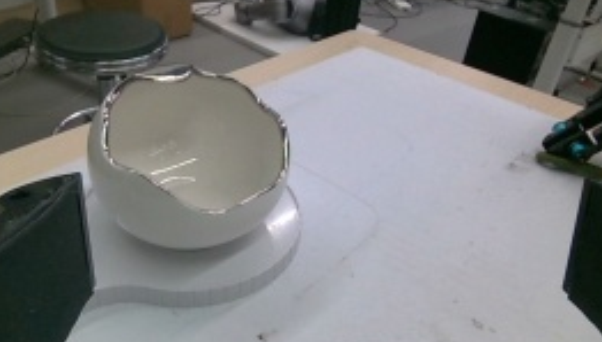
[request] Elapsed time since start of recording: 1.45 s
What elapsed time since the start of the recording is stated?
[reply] 1.45 s
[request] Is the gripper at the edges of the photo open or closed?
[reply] The gripper is open.
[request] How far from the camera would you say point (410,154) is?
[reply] 51.8cm
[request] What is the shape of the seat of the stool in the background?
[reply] Round
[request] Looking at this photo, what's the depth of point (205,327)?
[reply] 30.4cm
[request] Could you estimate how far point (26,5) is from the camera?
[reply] 202.5cm
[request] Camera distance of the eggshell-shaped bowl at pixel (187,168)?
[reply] 36.9cm
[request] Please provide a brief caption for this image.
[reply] White bowl with a wavy silver rim on a table
